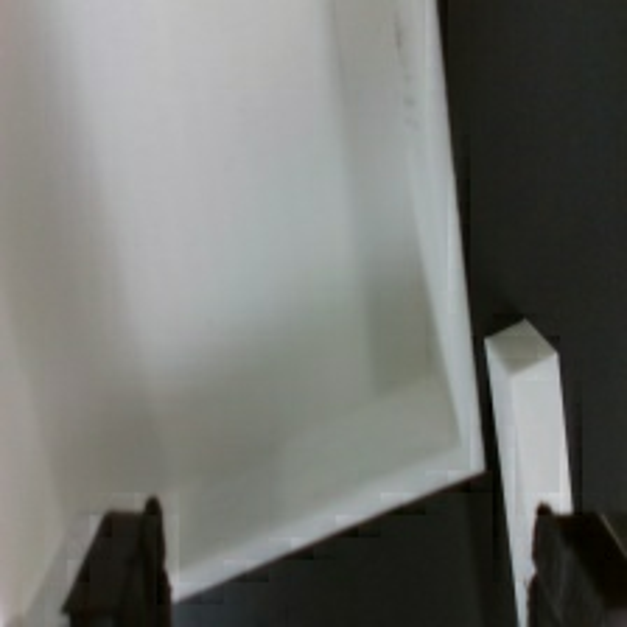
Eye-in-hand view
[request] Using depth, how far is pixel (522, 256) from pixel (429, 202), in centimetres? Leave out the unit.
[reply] 5
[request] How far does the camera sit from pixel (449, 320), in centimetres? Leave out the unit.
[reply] 22
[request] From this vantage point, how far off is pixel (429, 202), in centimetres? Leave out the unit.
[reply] 21
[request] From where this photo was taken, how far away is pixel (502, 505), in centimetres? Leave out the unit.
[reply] 23
